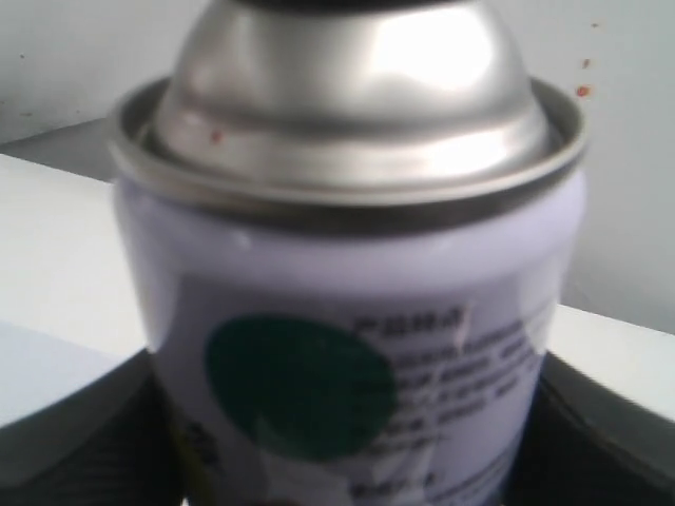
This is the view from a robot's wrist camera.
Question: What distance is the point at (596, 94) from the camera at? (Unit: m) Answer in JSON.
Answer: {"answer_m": 0.378}

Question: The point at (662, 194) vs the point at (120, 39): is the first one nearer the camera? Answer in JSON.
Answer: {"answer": true}

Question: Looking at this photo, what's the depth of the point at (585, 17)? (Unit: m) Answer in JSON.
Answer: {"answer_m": 0.358}

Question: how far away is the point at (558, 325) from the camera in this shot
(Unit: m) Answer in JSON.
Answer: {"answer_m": 0.378}

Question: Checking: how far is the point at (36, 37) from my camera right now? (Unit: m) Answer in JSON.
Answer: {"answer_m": 0.518}

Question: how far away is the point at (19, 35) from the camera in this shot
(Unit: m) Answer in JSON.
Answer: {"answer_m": 0.522}

